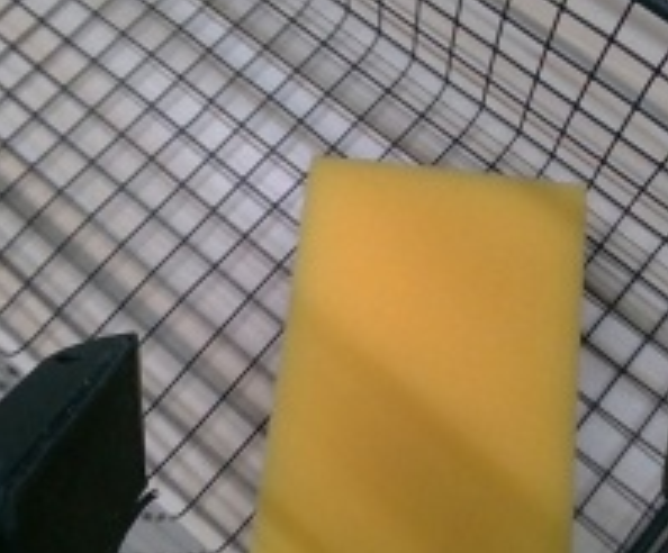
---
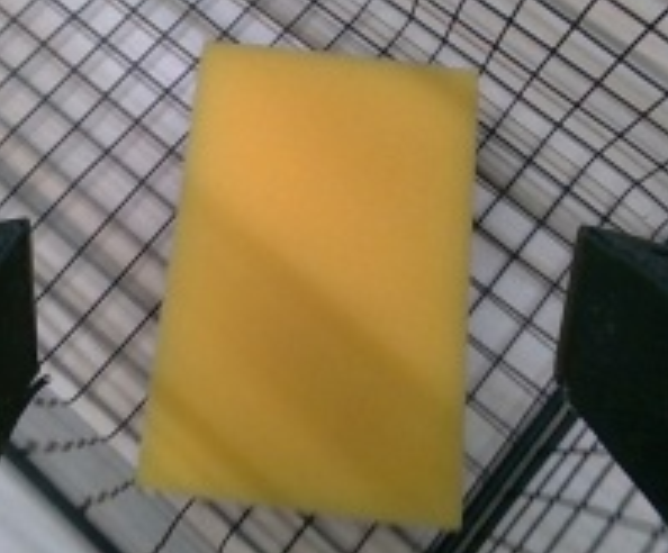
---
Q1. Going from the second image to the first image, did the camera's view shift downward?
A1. no

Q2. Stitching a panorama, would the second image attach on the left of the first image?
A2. no

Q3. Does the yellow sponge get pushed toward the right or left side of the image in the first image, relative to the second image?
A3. right

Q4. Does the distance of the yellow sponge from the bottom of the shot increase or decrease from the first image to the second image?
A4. increase

